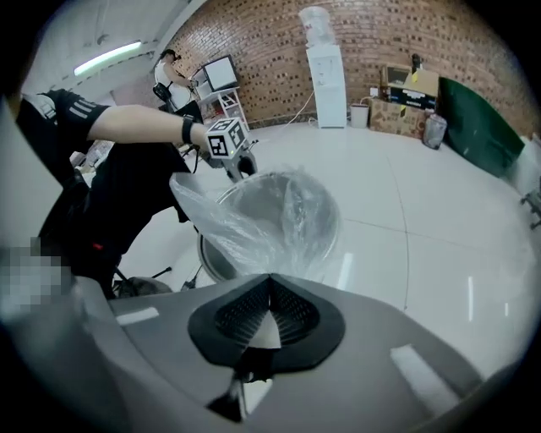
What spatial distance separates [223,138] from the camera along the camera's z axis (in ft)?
0.811

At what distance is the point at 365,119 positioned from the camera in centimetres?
95.6

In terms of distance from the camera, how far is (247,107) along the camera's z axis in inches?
67.88

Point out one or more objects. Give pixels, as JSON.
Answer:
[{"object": "film", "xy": [253, 224]}]

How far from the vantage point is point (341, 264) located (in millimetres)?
378

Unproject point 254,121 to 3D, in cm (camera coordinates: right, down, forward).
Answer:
(-28.8, -152.5, 186.5)

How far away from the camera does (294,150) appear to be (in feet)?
3.245

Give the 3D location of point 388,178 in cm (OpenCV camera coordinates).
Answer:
(63.9, -18.2, 53.8)

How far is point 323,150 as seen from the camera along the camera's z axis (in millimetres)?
878

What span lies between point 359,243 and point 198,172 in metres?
1.520

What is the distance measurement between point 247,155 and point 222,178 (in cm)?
69.3

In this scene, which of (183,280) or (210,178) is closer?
(183,280)

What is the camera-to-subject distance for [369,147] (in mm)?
768

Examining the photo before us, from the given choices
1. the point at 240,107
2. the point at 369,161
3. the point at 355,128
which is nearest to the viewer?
the point at 369,161

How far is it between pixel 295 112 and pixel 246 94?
0.834m

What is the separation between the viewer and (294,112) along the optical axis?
1523 millimetres

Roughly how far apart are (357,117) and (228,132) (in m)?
1.464

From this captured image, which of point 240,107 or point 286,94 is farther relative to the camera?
point 240,107
